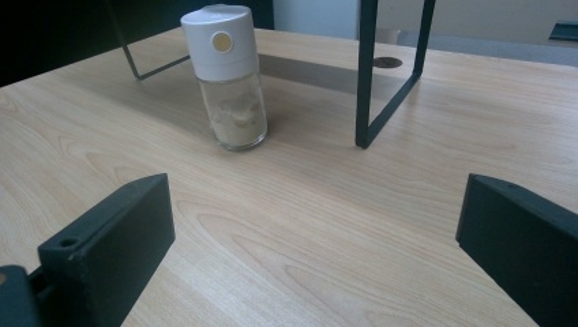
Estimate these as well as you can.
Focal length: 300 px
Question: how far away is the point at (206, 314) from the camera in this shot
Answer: The point at (206, 314) sits about 9.1 inches away.

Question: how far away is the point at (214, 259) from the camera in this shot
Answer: The point at (214, 259) sits about 10.6 inches away.

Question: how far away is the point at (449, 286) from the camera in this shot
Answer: The point at (449, 286) sits about 9.2 inches away.

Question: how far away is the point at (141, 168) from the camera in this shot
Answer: The point at (141, 168) sits about 15.2 inches away.

